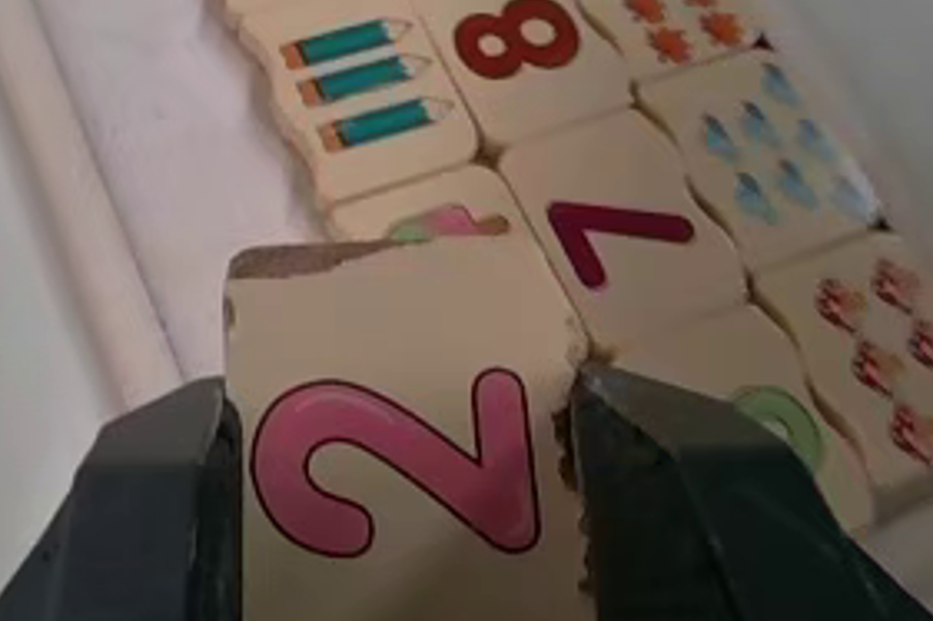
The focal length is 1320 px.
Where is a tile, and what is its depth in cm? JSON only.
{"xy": [639, 260], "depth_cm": 19.7}
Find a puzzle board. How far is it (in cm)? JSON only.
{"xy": [137, 94], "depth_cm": 20.4}
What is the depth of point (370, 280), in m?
0.101
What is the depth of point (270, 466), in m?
0.097
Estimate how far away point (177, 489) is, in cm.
7.8
